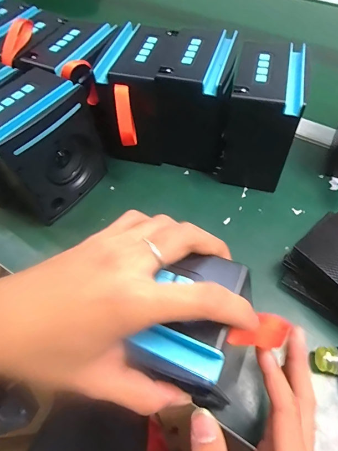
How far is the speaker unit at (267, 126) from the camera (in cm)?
41.4
